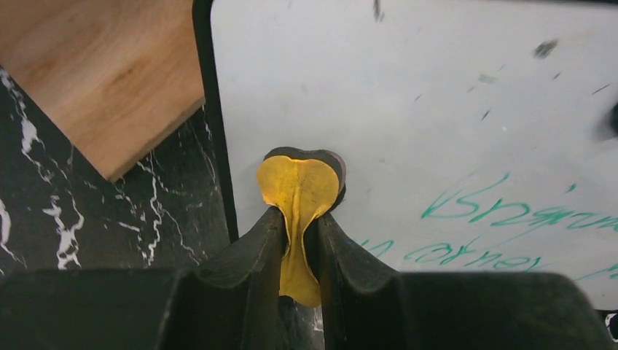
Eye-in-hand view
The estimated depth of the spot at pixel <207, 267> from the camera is 0.079 metres.
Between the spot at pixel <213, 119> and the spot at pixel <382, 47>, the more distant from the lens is the spot at pixel <213, 119>.
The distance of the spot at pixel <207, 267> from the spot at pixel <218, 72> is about 0.072 metres.
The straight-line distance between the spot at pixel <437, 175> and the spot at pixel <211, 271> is 0.114 metres.
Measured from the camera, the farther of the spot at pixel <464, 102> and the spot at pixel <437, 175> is the spot at pixel <437, 175>.
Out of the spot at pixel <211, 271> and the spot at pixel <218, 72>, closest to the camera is the spot at pixel <211, 271>.
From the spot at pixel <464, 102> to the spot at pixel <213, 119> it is 0.100 metres.
